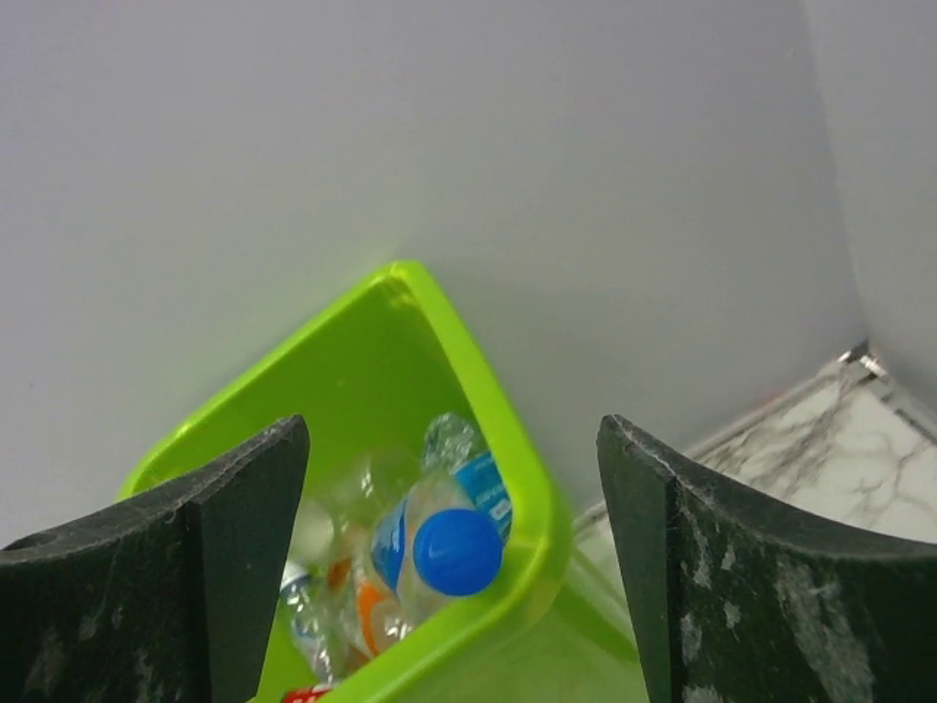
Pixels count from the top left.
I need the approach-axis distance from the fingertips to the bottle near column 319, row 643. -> 36 millimeters
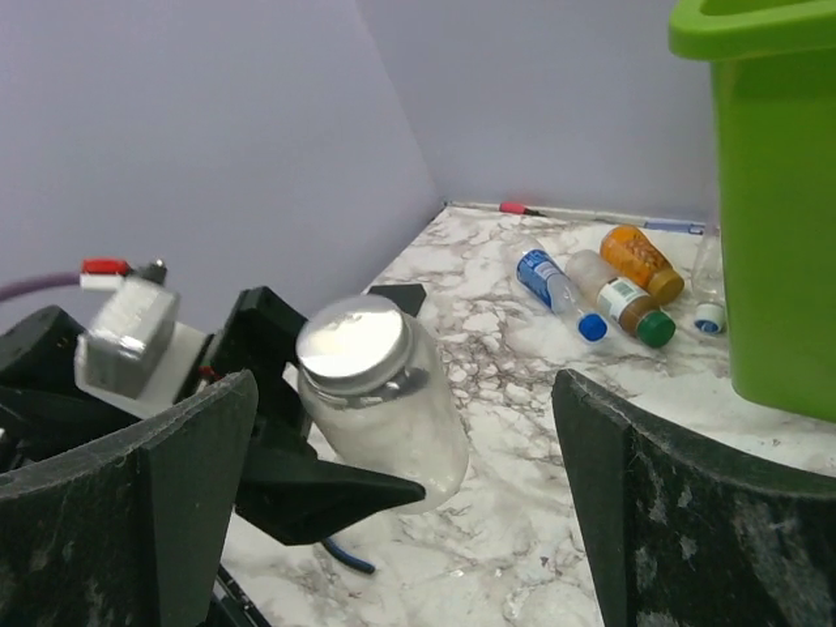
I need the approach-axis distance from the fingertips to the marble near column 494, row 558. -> 60 millimeters
